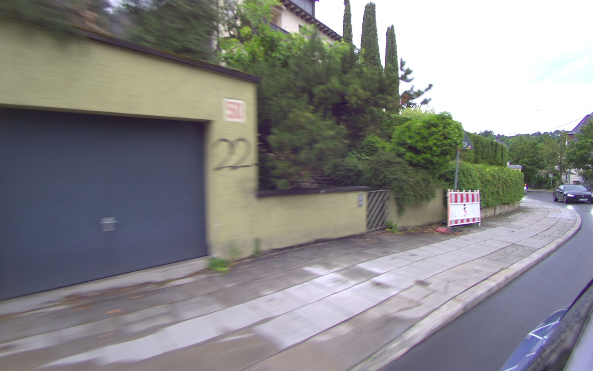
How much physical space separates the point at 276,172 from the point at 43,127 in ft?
10.4

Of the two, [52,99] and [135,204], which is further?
[135,204]

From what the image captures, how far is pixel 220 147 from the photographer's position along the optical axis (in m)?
4.75

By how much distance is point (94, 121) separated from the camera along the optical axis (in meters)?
3.95

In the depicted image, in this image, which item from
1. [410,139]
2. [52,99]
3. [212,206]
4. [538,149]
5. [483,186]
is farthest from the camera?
[538,149]

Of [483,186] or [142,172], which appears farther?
[483,186]

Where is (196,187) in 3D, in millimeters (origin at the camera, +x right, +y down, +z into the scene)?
(-1519, 87, 4832)

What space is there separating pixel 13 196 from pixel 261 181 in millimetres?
4887

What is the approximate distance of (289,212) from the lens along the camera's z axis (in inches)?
224

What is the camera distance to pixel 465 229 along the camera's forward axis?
27.8ft

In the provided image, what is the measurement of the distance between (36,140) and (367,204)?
616 centimetres

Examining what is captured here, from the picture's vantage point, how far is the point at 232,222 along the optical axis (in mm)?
4936

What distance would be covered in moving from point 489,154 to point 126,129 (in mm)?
14817

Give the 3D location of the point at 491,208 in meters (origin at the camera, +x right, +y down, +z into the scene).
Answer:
(7.71, 1.01, 11.90)

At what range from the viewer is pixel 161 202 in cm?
451

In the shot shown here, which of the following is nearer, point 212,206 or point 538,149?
point 212,206

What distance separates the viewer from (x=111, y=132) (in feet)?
13.4

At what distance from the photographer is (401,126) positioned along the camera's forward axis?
28.9 feet

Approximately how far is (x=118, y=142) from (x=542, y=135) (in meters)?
65.2

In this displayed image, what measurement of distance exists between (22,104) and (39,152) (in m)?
0.56

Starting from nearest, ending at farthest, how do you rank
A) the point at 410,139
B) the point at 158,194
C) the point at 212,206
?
the point at 158,194 < the point at 212,206 < the point at 410,139

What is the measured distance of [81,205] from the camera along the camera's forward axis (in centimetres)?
390

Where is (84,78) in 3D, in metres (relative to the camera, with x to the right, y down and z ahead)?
(-2.46, -1.17, 3.63)
